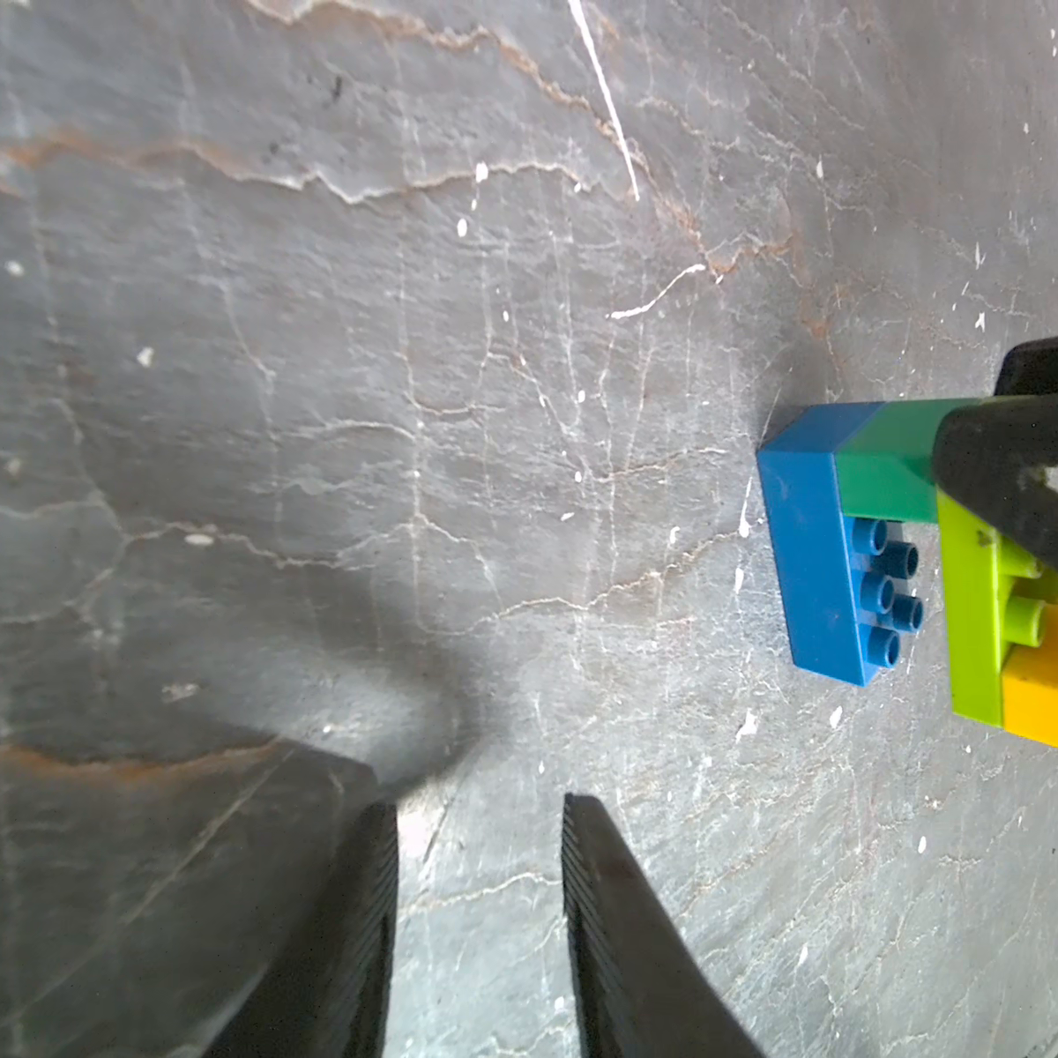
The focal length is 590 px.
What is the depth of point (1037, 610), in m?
0.128
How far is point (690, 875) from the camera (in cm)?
14.9
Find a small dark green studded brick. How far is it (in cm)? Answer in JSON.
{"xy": [885, 482], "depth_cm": 13.4}
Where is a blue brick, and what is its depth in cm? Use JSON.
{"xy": [821, 563], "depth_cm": 15.1}
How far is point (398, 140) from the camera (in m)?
0.090
